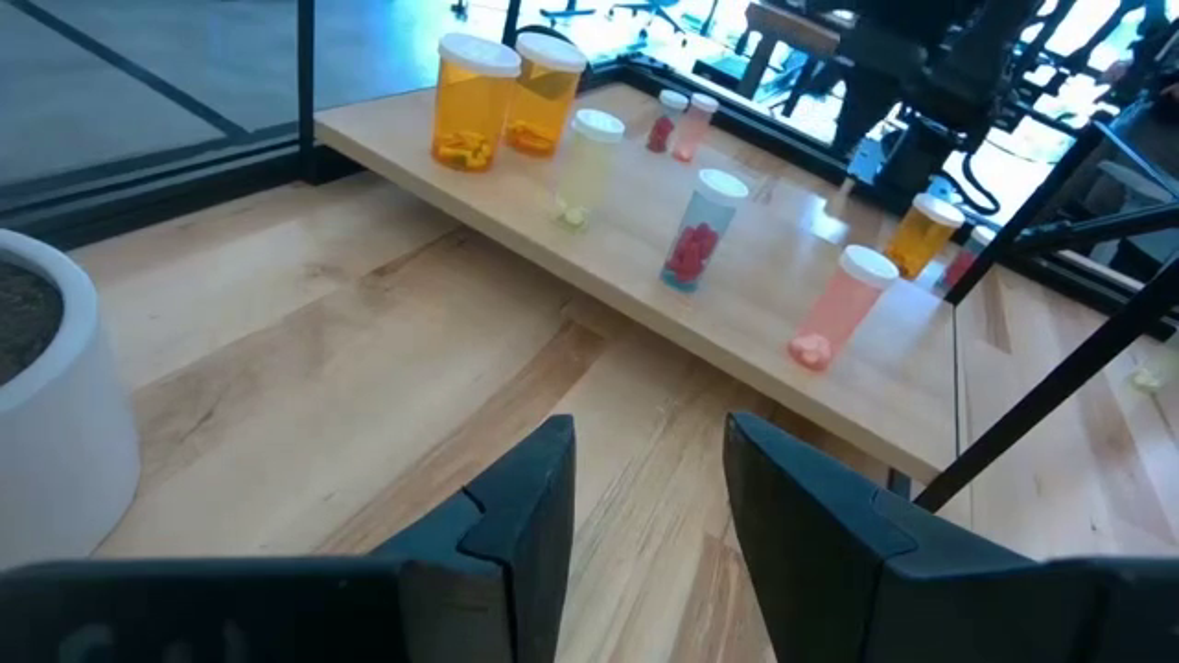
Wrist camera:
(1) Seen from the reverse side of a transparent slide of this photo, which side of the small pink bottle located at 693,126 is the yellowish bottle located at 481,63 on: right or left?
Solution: right
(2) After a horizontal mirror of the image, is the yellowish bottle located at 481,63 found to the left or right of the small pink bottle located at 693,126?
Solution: right
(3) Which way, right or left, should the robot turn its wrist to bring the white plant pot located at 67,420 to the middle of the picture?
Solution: left
